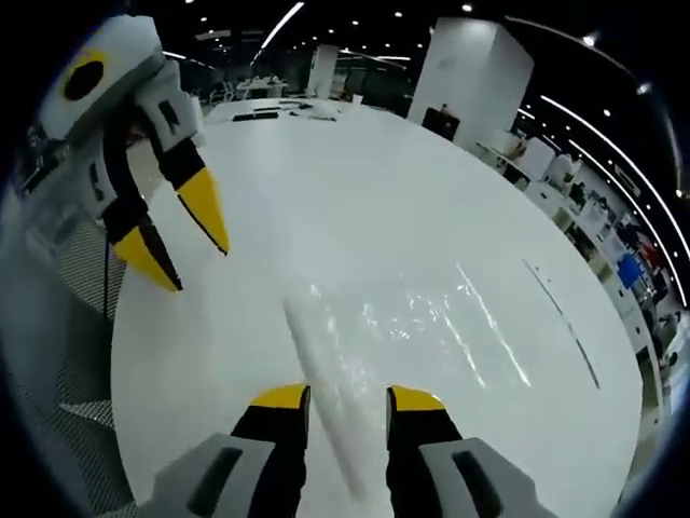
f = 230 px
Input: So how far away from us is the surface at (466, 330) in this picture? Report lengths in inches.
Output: 8.0in
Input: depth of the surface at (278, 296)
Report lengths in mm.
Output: 189mm
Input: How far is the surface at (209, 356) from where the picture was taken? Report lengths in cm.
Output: 14.0cm
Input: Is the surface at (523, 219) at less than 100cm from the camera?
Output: yep
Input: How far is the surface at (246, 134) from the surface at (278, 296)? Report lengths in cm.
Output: 51.2cm
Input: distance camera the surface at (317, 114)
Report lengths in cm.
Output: 69.9cm
